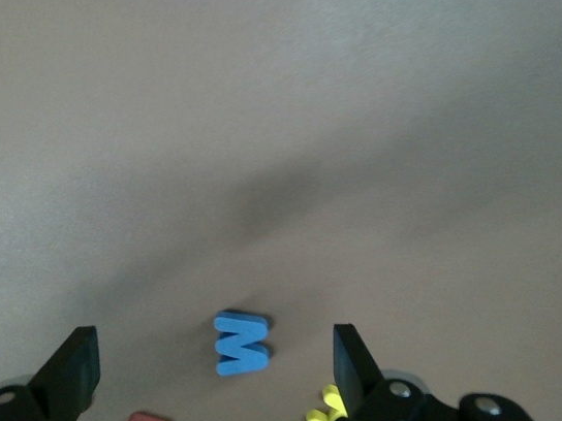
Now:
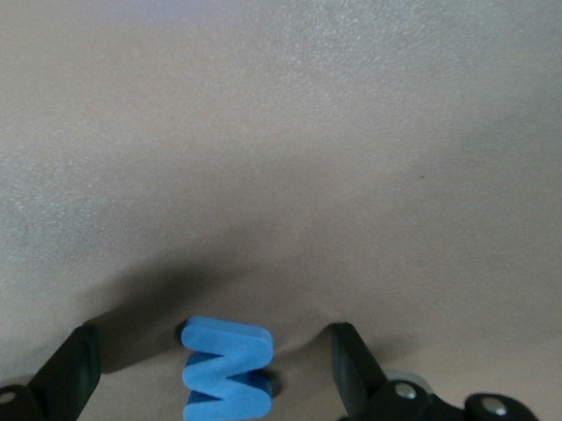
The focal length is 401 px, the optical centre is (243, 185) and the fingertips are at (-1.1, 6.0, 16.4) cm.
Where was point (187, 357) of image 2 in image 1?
[218, 334]
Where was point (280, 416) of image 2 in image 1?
[274, 369]
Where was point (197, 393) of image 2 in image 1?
[224, 356]
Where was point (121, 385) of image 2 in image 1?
[169, 346]
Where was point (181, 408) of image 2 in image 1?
[215, 364]
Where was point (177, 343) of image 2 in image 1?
[211, 326]
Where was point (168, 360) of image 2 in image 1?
[206, 335]
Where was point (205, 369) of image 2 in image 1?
[228, 342]
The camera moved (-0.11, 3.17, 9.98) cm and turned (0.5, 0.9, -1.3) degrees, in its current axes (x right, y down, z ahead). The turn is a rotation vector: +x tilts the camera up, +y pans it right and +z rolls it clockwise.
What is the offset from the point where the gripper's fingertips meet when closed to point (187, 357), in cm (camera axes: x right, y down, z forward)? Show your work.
Same point in image 1: (218, 334)
Lens distortion: small, but the parallax is too slight for a reliable depth
Depth by eye ≈ 14.6 cm
Right of the camera = (x - centre x) × depth / focal length = (187 - 243) × 14.6 / 401 = -2.0 cm
Down from the camera = (y - centre y) × depth / focal length = (357 - 185) × 14.6 / 401 = 6.3 cm
From the fingertips = (right, down, depth) - fingertips = (-2.0, 6.3, 14.6) - (-1.1, 6.0, 16.4) = (-0.9, 0.3, -1.8) cm
Between the fingers? yes
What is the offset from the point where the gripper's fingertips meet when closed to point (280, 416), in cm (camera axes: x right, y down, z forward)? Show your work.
Same point in image 1: (274, 369)
Lens distortion: small
Without the rotation = (274, 369) rotated by (-0.5, -0.9, 1.3) degrees = (264, 374)
Parallax in y = 374 - 416 = -42 px
Pixels from centre = 374 - 185 = 189 px
Depth = (focal length × move down - pixels from centre × move ahead) / parallax = (401 × 3.17 - 189 × 9.98) / (-42) = (1271.17 - 1886.22) / (-42) = -615.05 / (-42) = 14.6 cm
Right of the camera = (x - centre x) × depth / focal length = (280 - 243) × 14.6 / 401 = 1.3 cm
Down from the camera = (y - centre y) × depth / focal length = (416 - 185) × 14.6 / 401 = 8.4 cm
From the fingertips = (right, down, depth) - fingertips = (1.3, 8.4, 14.6) - (-1.1, 6.0, 16.4) = (2.4, 2.4, -1.8) cm
Between the fingers? no
